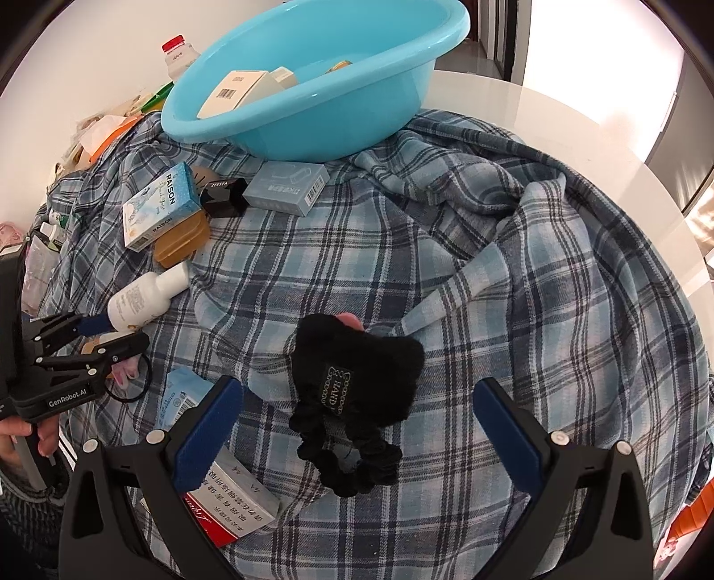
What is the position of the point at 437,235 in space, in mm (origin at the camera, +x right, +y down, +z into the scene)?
(58, -45, 183)

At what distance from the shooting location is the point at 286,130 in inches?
6.60

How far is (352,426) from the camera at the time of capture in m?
0.114

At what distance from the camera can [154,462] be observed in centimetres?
4.9

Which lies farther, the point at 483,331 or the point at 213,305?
the point at 213,305

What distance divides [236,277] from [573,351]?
248 millimetres

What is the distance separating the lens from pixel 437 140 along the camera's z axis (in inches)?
8.42

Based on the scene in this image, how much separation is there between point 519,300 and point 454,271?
0.045 meters

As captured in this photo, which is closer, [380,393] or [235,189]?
[380,393]

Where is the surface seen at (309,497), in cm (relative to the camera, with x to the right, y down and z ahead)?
(-2.7, 11.3, 12.5)

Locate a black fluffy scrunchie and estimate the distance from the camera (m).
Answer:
(357, 393), 0.117 m

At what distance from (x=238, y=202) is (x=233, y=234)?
1.18 inches

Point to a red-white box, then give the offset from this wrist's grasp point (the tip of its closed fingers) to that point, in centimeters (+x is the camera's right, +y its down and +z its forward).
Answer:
(232, 504), offset (-7.0, 7.9, -1.9)

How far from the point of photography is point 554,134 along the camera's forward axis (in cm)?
22.4

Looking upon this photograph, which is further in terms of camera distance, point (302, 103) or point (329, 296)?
point (329, 296)

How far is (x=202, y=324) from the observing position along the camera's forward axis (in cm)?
16.9

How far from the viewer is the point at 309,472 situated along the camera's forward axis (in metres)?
0.139

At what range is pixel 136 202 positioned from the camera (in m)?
0.199

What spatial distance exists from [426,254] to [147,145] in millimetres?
375
